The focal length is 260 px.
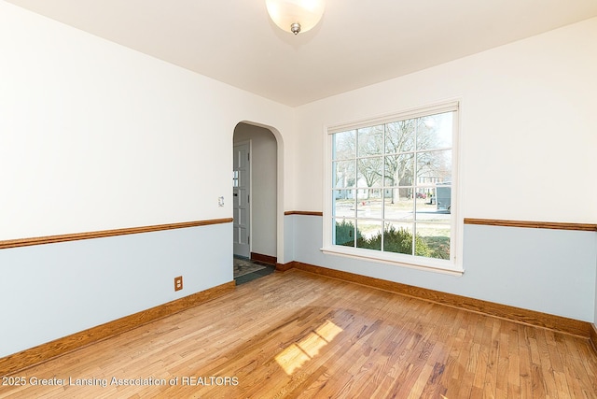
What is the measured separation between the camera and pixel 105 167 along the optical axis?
7.18 feet

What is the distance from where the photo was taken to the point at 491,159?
8.00 ft

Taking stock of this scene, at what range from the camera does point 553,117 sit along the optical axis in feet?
7.11

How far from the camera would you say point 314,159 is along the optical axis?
379cm

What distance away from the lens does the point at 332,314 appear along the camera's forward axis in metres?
2.53

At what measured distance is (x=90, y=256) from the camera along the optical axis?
2.10 metres

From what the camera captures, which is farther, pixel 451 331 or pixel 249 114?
pixel 249 114

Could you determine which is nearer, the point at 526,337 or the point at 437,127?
the point at 526,337

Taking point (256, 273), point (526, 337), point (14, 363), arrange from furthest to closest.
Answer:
point (256, 273) > point (526, 337) > point (14, 363)

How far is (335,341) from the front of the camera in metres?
2.06

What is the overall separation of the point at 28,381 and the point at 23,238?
915 mm

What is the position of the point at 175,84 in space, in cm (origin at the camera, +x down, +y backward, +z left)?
(-117, -265, 125)

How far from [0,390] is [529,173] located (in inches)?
162

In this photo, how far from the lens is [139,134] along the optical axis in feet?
7.83

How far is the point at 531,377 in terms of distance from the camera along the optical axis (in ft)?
5.45

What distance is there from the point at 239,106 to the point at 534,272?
3.47m

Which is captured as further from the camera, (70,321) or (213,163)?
(213,163)

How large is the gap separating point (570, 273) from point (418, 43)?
2308 mm

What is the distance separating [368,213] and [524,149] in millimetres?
1641

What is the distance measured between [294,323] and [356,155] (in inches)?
85.4

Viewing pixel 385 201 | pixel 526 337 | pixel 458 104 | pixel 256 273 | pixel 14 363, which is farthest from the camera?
pixel 256 273

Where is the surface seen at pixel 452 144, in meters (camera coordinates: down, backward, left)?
(-0.57, -2.68, -1.59)

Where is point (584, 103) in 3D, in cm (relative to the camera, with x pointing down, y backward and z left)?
(-76, -206, -226)
